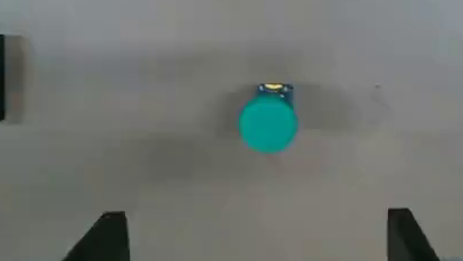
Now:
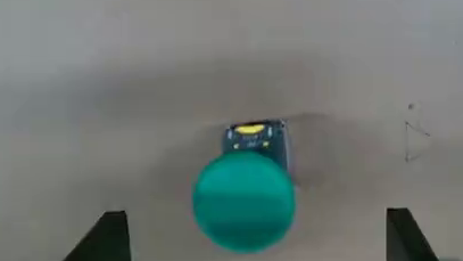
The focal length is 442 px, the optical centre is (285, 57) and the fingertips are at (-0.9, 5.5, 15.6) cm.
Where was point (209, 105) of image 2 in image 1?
[246, 70]
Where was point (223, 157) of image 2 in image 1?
[257, 99]
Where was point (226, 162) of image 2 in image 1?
[259, 103]
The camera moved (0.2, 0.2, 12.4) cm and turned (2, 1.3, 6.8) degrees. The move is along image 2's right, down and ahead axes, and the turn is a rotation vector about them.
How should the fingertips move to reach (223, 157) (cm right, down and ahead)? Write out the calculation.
Same point in image 1: (257, 99)
Lens distortion: small
With the camera's turn undone = (257, 99) rotated by (-2, -1.3, -6.8) degrees = (253, 118)
Parallax in y = 118 - 157 = -39 px
Pixels from centre = 118 - 57 = 61 px
Depth = (focal length · move down - pixels from centre · move ahead) / parallax = (442 · 0.2 - 61 · 12.4) / (-39) = (88.4 - 756.4) / (-39) = -668 / (-39) = 17.1 cm
Right of the camera = (x - centre x) · depth / focal length = (223 - 285) · 17.1 / 442 = -2.4 cm
Down from the camera = (y - centre y) · depth / focal length = (157 - 57) · 17.1 / 442 = 3.9 cm
Offset = (right, down, depth) - fingertips = (-2.4, 3.9, 17.1) - (-0.9, 5.5, 15.6) = (-1.5, -1.6, 1.5) cm
Is that point where the fingertips would close? no
